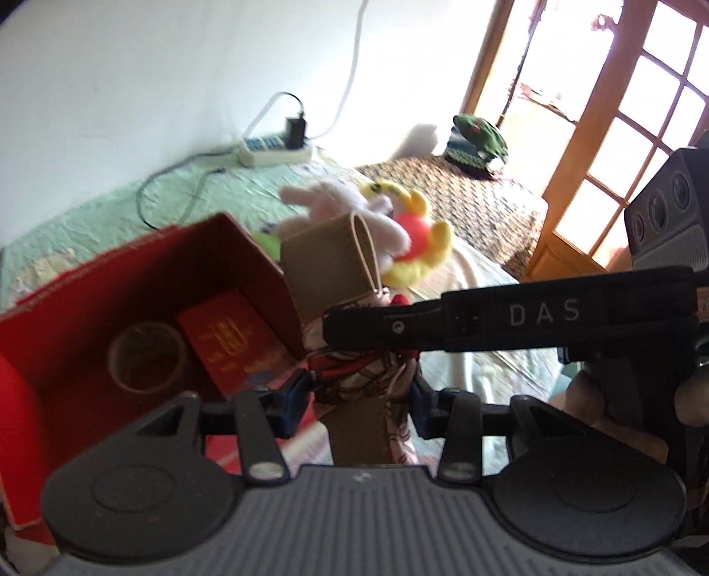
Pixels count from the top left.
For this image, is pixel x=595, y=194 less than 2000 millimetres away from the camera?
yep

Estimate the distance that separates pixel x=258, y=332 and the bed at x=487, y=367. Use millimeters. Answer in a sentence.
The distance is about 290 millimetres.

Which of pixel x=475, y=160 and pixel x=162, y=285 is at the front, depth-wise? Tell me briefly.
Pixel x=162, y=285.

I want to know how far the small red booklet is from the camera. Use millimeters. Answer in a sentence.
It's roughly 306 millimetres from the lens.

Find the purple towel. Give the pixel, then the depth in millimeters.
This image doesn't seem to have a purple towel in it.

